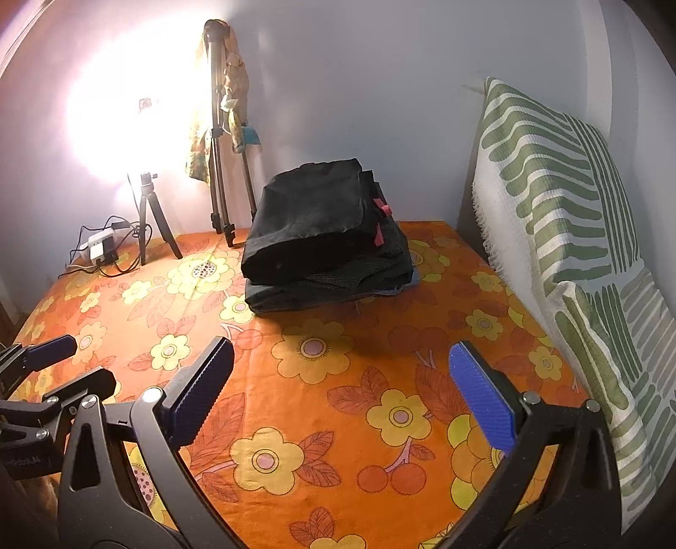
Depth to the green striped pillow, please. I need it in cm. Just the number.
35.0
